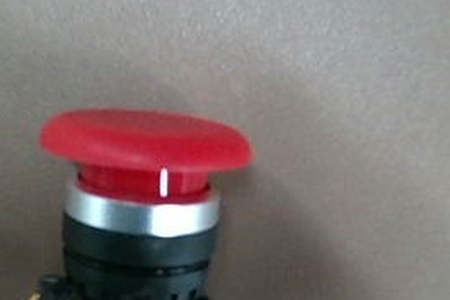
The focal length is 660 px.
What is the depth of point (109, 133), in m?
0.12
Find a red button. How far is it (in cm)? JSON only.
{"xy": [152, 157], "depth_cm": 11.3}
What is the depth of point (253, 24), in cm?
13.3
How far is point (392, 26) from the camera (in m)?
0.13
